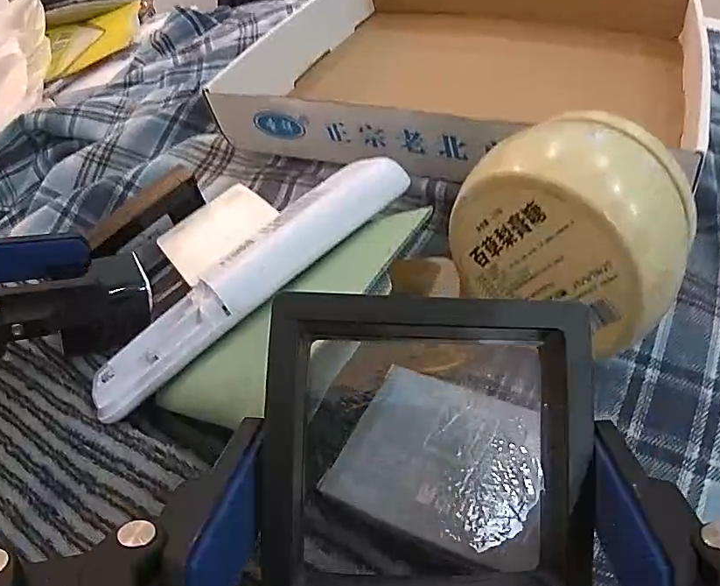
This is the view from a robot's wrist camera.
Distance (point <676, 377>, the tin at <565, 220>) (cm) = 7.5
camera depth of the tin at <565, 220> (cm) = 12.8
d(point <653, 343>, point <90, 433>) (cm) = 19.3
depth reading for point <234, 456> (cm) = 9.9
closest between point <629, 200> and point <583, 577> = point <583, 577>
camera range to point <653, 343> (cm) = 16.5
